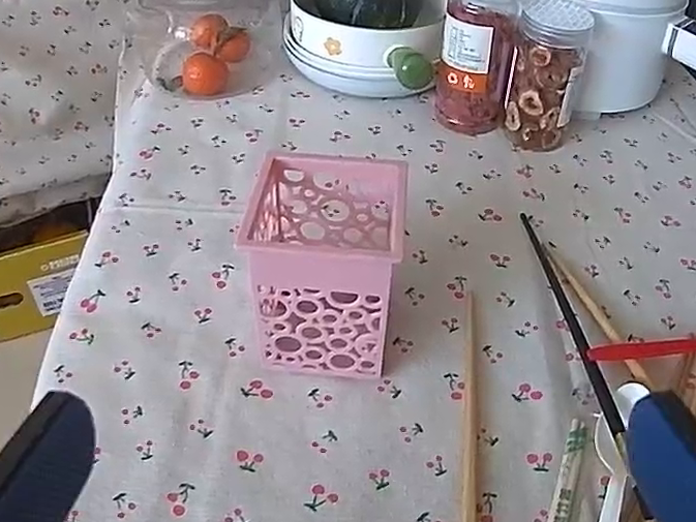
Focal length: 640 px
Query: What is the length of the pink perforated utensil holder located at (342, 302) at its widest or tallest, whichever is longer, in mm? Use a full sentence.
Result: Taking its longest dimension, the pink perforated utensil holder located at (342, 302) measures about 117 millimeters.
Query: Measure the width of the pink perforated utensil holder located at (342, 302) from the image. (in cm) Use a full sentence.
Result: The pink perforated utensil holder located at (342, 302) has a width of 6.8 centimeters.
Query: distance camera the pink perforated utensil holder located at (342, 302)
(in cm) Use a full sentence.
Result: The pink perforated utensil holder located at (342, 302) appears at a camera distance of 30.9 centimeters.
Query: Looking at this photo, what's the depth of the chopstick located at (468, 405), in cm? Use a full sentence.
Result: The camera is separated from the chopstick located at (468, 405) by 33.2 centimeters.
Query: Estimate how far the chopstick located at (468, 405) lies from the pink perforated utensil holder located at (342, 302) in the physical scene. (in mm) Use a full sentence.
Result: The straight-line distance between the pink perforated utensil holder located at (342, 302) and the chopstick located at (468, 405) is 94 millimeters.
